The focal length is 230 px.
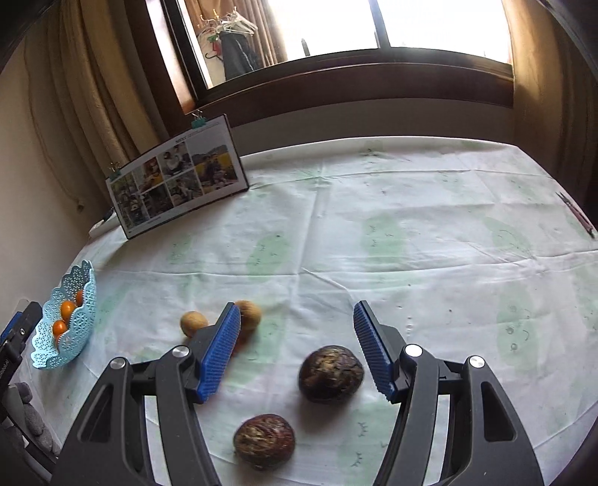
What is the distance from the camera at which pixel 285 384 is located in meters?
0.14

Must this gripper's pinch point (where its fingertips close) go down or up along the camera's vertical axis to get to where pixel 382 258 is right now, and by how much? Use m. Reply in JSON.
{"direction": "up", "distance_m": 0.025}

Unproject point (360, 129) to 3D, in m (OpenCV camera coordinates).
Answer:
(0.193, -0.353, 0.610)

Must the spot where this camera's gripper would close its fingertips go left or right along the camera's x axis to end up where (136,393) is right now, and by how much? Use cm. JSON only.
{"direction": "left", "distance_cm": 6.0}

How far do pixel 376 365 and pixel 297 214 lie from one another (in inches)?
9.04

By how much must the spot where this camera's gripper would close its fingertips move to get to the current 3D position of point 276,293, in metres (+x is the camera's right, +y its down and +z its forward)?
(-0.020, 0.007, 0.079)

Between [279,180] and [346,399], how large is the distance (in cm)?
33.1

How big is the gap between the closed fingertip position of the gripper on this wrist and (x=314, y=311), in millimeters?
58

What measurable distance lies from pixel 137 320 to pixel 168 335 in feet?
0.22

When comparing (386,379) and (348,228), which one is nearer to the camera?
(386,379)

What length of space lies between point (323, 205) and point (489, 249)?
0.21 metres

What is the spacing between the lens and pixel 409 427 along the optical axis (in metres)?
0.04

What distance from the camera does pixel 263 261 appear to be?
0.24m

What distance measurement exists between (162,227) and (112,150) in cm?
58.4

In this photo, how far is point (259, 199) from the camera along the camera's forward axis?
345 millimetres

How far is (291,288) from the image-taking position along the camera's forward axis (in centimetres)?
20.7

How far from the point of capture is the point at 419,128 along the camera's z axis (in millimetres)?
559

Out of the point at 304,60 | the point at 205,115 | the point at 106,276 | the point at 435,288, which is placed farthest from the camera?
the point at 205,115

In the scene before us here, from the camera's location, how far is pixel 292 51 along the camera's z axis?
5.173 feet

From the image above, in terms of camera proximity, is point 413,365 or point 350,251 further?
point 350,251

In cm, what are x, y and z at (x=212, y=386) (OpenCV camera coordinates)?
(-3.1, 5.1, 6.8)

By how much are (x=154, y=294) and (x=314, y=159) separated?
1.127ft

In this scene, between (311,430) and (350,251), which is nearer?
(311,430)

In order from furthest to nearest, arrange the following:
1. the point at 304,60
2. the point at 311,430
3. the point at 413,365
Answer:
1. the point at 304,60
2. the point at 311,430
3. the point at 413,365

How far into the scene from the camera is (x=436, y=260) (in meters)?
0.18

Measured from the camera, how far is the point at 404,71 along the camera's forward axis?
0.47 m

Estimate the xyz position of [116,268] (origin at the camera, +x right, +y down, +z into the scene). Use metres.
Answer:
(-0.336, 0.041, 0.328)
